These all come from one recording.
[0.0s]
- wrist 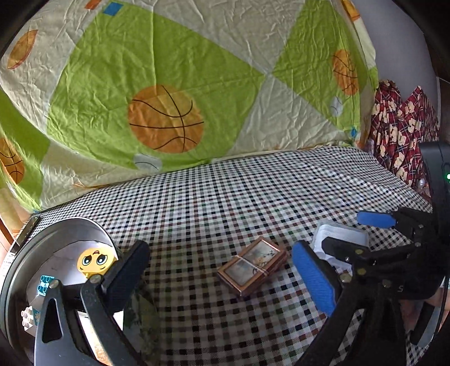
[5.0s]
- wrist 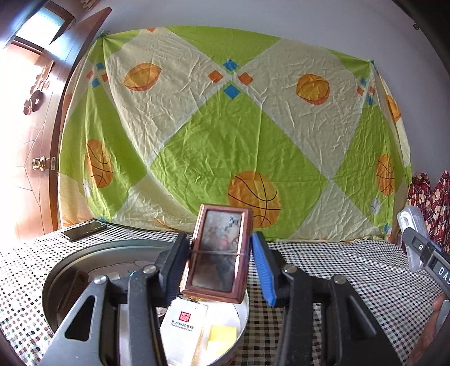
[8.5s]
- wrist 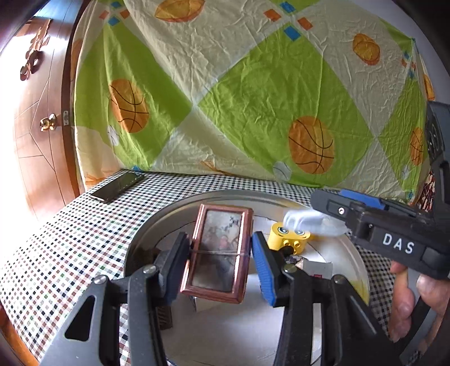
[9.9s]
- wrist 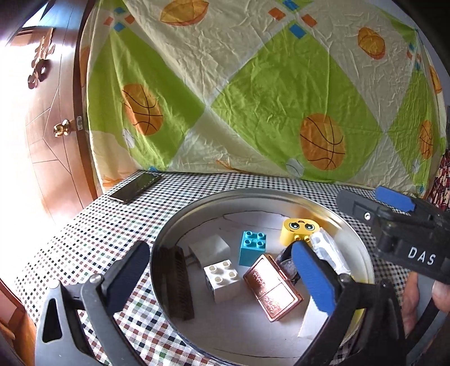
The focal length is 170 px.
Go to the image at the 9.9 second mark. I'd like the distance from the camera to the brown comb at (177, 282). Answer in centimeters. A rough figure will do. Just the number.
17
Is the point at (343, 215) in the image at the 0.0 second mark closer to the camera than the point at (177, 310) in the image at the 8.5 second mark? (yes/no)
No
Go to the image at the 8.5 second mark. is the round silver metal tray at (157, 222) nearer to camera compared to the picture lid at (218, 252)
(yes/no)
No
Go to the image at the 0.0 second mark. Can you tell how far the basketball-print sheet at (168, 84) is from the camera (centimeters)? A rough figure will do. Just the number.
28
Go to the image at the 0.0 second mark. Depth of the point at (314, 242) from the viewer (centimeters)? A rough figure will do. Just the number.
19
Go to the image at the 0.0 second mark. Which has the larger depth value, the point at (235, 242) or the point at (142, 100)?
point at (142, 100)
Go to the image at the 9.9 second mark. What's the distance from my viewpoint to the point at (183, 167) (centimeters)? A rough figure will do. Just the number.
49
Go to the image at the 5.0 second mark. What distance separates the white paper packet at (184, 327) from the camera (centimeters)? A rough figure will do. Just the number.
13
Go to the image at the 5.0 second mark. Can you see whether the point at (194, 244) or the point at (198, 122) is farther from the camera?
point at (198, 122)
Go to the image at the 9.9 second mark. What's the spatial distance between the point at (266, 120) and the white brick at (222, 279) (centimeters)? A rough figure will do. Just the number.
38
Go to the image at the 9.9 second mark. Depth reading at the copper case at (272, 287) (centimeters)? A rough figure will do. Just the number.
16
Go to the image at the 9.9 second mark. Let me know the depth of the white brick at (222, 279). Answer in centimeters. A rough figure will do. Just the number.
16
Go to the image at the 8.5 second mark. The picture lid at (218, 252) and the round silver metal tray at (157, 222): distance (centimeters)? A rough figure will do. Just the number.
13
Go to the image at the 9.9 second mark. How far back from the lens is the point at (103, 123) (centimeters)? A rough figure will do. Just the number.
45
